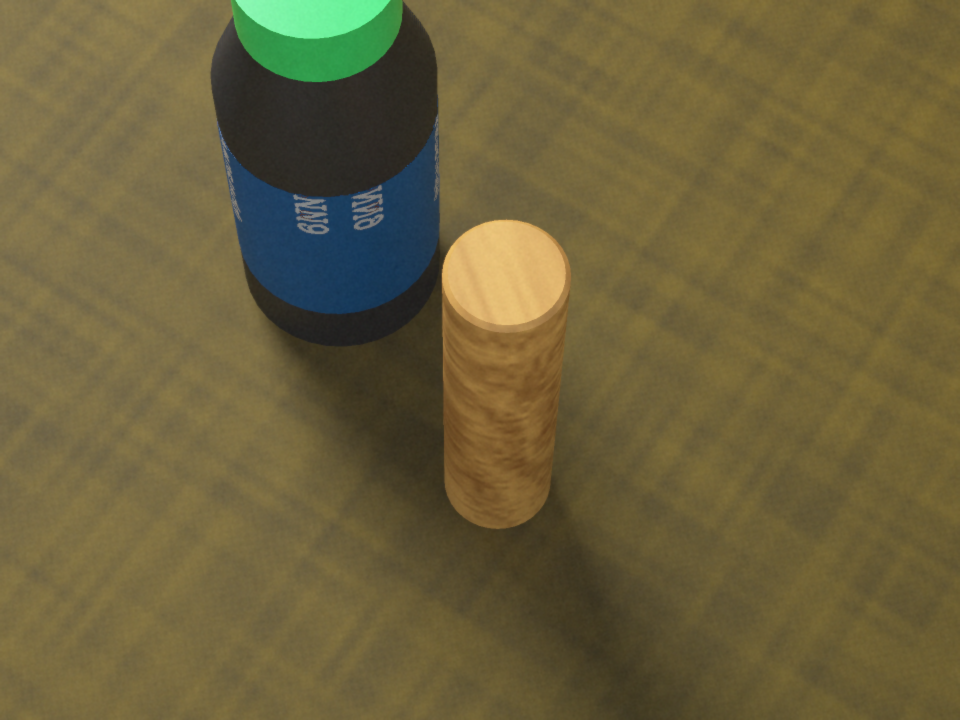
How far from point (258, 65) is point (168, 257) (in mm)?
93

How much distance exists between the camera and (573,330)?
0.453m

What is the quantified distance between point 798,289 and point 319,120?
0.419 feet

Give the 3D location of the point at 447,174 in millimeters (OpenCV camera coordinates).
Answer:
(-7, -41, 470)

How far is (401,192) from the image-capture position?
40.5 cm

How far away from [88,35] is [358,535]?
0.138 m

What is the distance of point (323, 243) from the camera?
1.350 feet

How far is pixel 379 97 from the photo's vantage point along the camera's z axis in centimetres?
38.1

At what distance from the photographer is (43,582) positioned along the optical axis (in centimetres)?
42.6

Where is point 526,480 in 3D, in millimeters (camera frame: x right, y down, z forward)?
(9, 23, 413)

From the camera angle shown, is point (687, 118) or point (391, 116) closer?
point (391, 116)

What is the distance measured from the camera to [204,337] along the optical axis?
0.451m

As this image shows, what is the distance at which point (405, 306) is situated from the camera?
44.6cm

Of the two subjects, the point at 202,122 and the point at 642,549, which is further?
the point at 202,122

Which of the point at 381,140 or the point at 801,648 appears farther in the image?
the point at 801,648

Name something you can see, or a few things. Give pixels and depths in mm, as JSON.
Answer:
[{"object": "cylinder", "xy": [502, 369], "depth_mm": 367}]

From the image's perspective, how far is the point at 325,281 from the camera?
1.395ft
